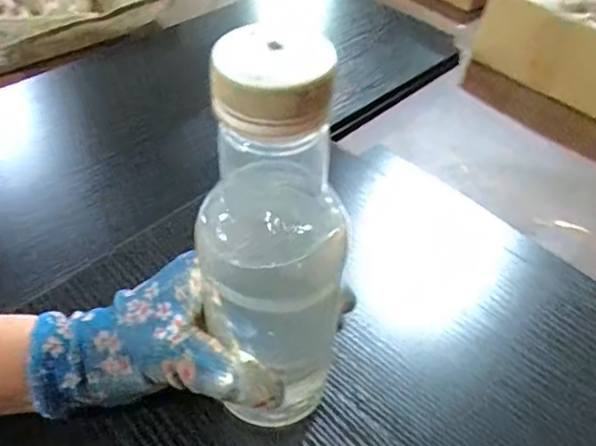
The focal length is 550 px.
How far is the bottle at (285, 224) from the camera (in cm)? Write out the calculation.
Edge pixels: (257, 22), (285, 425)
Real size ≈ 17.7 cm
Size in the image = √((285 − 257)² + (425 − 22)²) = 404 px
Depth = focal length × real size ÷ size in the image = 550 × 17.7 ÷ 404 = 24.1 cm
